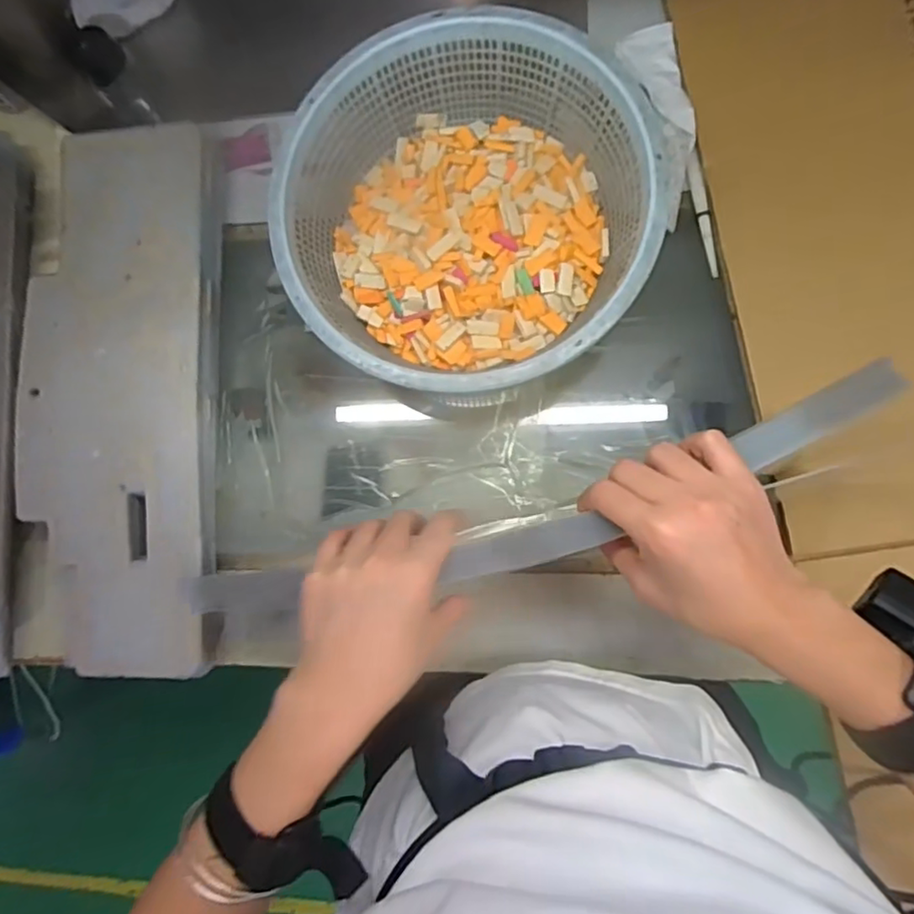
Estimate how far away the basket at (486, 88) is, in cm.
44.5
